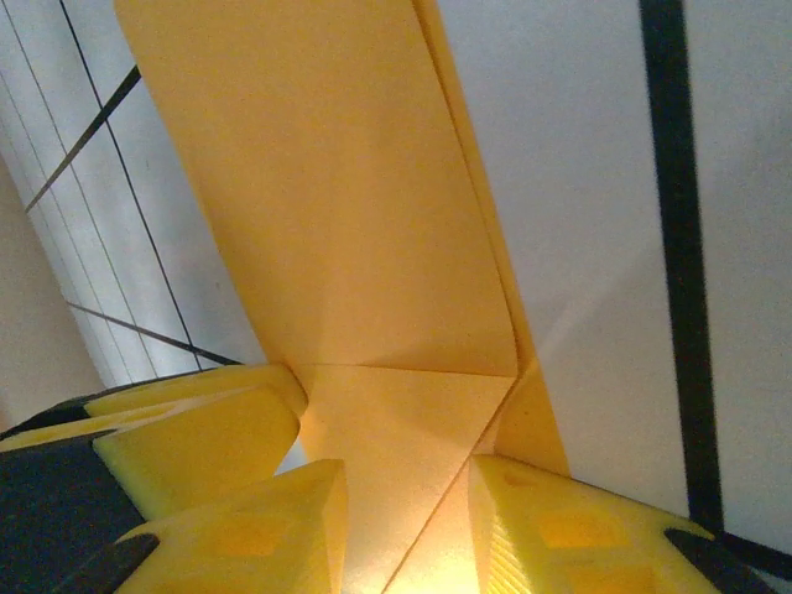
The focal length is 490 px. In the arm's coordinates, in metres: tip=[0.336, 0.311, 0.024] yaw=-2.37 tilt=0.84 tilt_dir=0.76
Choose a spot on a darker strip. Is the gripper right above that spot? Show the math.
Darker strip: at (663, 43)
Spot straight below the gripper: (446, 453)
Gap right in the picture ≈ 0.028 m
Gap up in the picture ≈ 0.073 m
Picture right, in the arm's axes = (cos(yaw), sin(yaw)) = (cos(-2.37), sin(-2.37)) = (-0.717, -0.697)
Picture up, in the arm's axes = (-sin(yaw), cos(yaw)) = (0.697, -0.717)
Move = gap right × picture right + gap up × picture up = 0.028 × (-0.717, -0.697) + 0.073 × (0.697, -0.717) = (0.031, -0.072) m
Goal = tip + move = (0.336, 0.311) + (0.031, -0.072) = (0.367, 0.239) m
Length of the move = √(0.031² + (-0.072)²) = 0.078 m
Lined up (within 0.02 m)? 0.078 ≥ 0.02, so no
